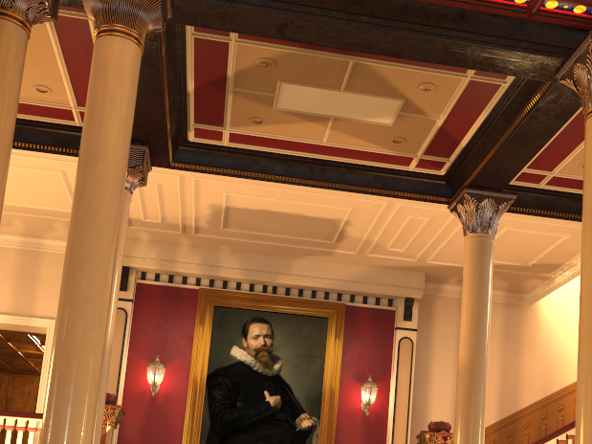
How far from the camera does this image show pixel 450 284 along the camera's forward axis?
15.0 metres

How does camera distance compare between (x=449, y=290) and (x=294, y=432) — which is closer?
(x=294, y=432)

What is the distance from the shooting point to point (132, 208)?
12756mm

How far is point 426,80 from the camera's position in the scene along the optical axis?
846 cm

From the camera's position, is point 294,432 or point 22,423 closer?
point 22,423

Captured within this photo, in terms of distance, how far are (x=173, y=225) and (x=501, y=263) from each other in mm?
5349

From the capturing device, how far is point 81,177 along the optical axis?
622 cm

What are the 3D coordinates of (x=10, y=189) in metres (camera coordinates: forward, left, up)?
(12.49, 4.09, 0.41)

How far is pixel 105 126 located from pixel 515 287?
10.3m

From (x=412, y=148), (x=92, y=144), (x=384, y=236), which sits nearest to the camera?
(x=92, y=144)

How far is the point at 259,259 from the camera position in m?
14.2

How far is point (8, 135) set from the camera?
633 centimetres

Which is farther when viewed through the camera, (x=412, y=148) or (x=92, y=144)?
(x=412, y=148)

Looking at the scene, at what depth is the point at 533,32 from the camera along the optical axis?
731cm

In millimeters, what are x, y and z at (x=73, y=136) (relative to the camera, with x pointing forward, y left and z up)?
(10121, 2569, 938)

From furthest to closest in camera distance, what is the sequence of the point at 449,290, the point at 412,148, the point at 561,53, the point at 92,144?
the point at 449,290 > the point at 412,148 > the point at 561,53 > the point at 92,144

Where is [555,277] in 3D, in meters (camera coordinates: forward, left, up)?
(14.13, -4.45, -0.94)

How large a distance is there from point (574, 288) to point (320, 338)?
16.3 ft

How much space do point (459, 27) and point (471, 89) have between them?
137 centimetres

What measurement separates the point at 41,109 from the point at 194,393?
5689mm

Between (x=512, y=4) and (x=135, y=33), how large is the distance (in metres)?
3.03

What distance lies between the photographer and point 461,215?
10149 millimetres

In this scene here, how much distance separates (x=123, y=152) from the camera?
6.37 m
